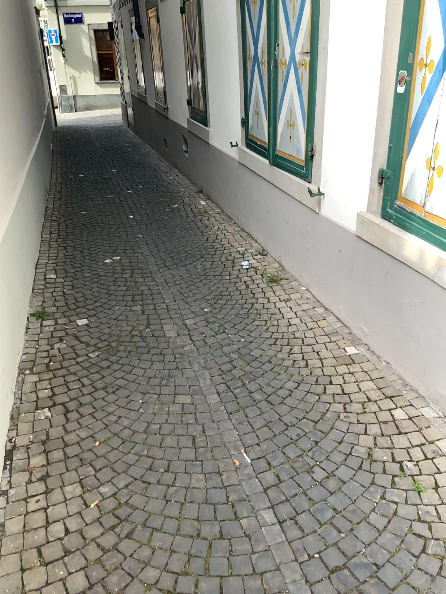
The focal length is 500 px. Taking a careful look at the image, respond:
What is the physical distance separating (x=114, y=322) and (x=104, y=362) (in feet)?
1.74

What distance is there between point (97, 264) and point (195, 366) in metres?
1.92

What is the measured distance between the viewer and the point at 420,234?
2.44 metres

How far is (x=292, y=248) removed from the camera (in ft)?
13.1

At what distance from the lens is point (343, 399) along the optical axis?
263 cm

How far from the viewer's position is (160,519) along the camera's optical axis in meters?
1.98

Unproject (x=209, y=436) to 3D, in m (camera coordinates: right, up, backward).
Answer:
(-0.06, -0.72, -2.46)

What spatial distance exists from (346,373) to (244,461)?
88 centimetres

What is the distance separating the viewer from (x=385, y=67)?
2.47 meters

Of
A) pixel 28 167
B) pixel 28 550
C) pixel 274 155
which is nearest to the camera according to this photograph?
pixel 28 550

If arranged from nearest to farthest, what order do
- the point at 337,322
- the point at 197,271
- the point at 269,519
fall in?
the point at 269,519 < the point at 337,322 < the point at 197,271

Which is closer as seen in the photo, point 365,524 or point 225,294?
point 365,524

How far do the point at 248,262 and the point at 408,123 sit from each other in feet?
7.32

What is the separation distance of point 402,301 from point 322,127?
129cm

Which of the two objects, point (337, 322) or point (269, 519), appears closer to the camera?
point (269, 519)

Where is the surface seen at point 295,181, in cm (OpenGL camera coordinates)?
(55, 83, -376)

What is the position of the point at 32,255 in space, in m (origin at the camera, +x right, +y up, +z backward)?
(-1.49, 0.28, -3.89)

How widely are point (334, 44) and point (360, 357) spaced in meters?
1.85

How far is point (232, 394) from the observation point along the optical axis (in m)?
2.76

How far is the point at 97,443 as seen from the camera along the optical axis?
237cm

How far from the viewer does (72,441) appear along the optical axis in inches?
93.4

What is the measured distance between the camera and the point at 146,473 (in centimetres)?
221

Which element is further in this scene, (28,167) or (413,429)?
(28,167)
